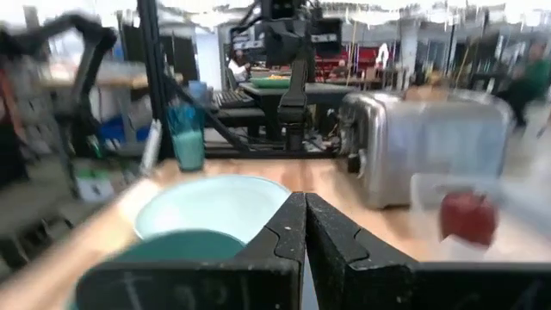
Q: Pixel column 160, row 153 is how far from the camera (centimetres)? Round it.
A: Pixel column 160, row 153 sits about 78cm away.
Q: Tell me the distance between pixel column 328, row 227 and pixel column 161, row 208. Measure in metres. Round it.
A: Roughly 0.45m.
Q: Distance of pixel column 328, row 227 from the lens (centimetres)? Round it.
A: I'd estimate 8cm.
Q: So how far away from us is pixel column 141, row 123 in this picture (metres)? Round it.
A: The depth is 2.75m.
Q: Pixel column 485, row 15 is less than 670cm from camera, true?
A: Yep.
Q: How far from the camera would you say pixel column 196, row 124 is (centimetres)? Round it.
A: 69cm or so.
